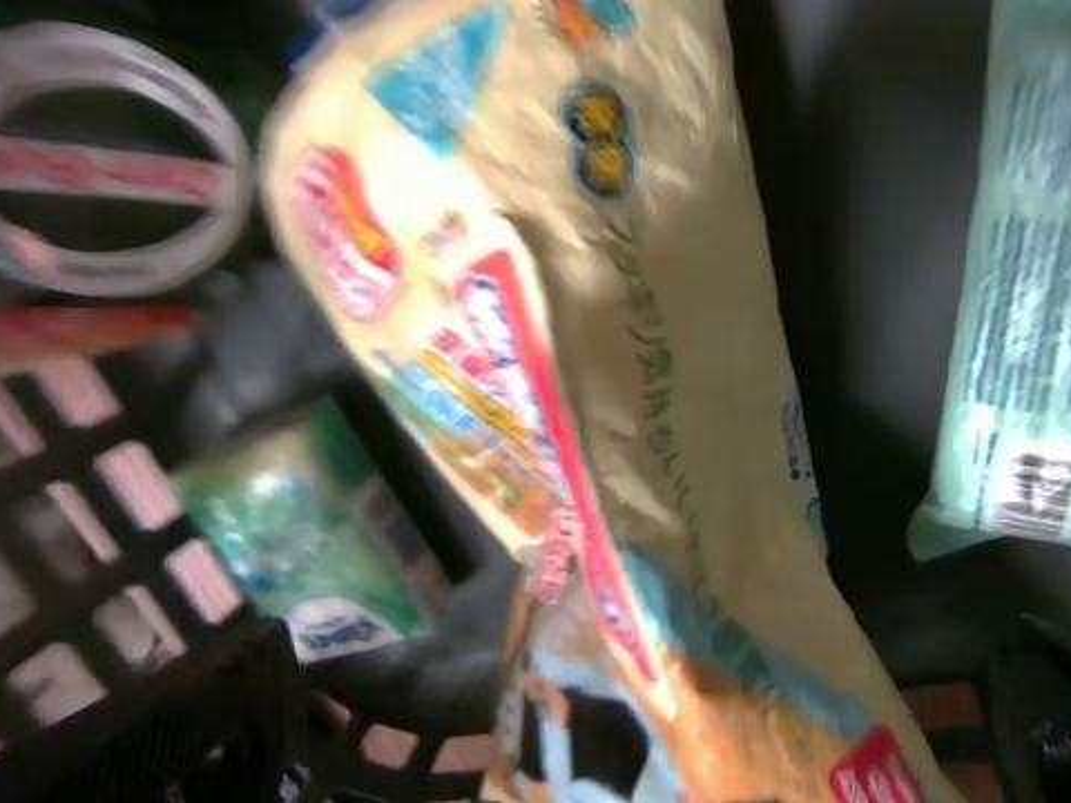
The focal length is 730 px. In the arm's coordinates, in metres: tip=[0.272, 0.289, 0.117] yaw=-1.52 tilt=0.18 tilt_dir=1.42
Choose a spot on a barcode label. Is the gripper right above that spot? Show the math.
Barcode label: at (1045, 485)
Where the gripper would land: (667, 519)
Gap right in the picture ≈ 0.076 m
Gap up in the picture ≈ -0.008 m, after correcting for the viewing angle (in raw pixels, the point is above the landing spot)
Picture right, in the arm's axes = (cos(yaw), sin(yaw)) = (cos(-1.52), sin(-1.52)) = (0.051, -0.999)
Picture up, in the arm's axes = (-sin(yaw), cos(yaw)) = (0.999, 0.051)
Move = gap right × picture right + gap up × picture up = 0.076 × (0.051, -0.999) + (-0.008) × (0.999, 0.051) = (-0.004, -0.076) m
Goal = tip + move = (0.272, 0.289) + (-0.004, -0.076) = (0.268, 0.213) m
Length of the move = √((-0.004)² + (-0.076)²) = 0.076 m
Lined up (within 0.02 m)? 0.076 ≥ 0.02, so no
